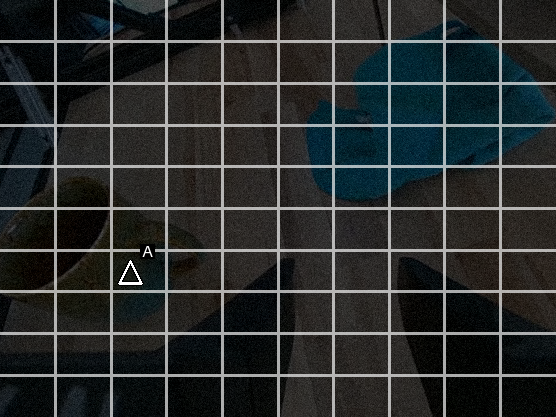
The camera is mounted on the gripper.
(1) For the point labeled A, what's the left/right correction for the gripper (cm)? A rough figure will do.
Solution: Around 15 cm to the left.
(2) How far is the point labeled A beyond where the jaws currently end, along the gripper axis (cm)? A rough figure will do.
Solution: 15 cm along the approach axis.
